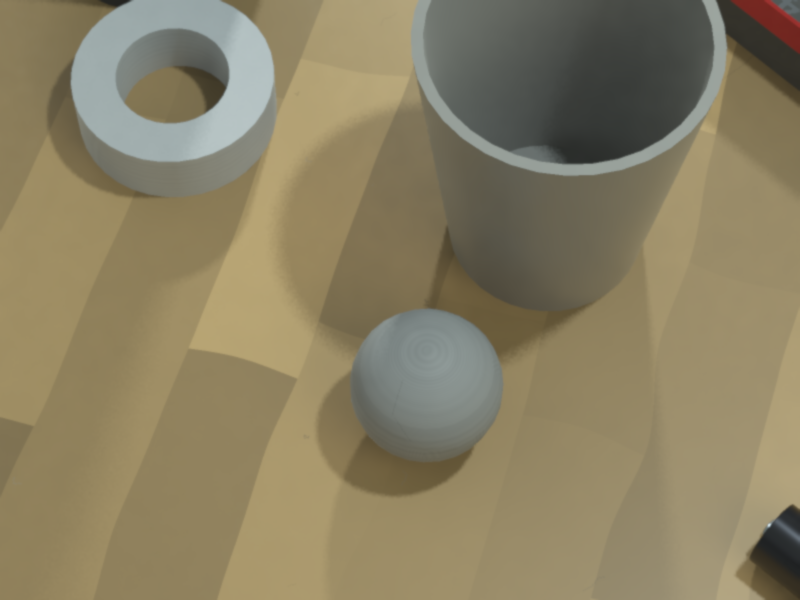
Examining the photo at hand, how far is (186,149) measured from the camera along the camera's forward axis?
2.012 feet

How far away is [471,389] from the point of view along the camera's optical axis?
562 mm

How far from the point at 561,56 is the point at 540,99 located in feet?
0.060

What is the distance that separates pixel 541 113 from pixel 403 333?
9.0 centimetres

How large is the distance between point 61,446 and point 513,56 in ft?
0.523

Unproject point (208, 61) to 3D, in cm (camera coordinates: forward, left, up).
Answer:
(64.2, 5.5, 6.9)

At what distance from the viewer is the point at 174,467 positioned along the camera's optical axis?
58.9cm

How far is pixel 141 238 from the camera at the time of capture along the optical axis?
24.48 inches

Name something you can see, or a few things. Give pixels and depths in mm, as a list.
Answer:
- cup (565, 114): 620 mm

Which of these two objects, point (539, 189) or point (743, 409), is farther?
point (743, 409)

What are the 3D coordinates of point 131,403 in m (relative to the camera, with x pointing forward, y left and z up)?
(0.598, 0.072, -0.028)

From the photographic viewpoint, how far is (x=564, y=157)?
0.630 meters

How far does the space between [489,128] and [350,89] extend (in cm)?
5.0

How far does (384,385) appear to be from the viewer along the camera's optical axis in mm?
562

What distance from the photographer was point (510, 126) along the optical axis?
2.040ft

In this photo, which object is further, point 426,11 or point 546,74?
point 546,74

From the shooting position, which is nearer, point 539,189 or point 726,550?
point 539,189

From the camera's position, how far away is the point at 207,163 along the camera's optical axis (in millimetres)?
616
